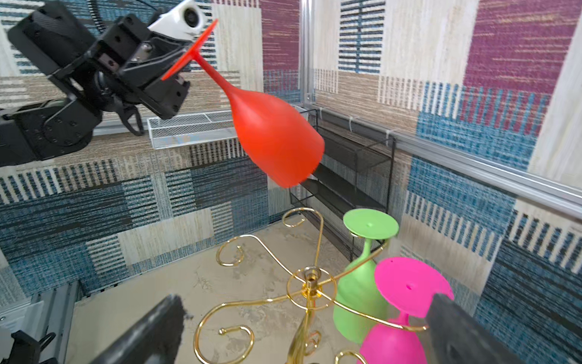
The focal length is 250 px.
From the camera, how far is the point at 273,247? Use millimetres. Estimated at 838 millimetres.
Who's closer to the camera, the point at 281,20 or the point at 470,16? The point at 470,16 sits closer.
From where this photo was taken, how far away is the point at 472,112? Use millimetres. Close to 449 millimetres.
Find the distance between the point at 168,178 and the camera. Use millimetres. About 768 millimetres from the camera.
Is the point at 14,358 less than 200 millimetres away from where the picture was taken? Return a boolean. False
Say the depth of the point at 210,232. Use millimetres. It's roughly 903 millimetres from the lens.
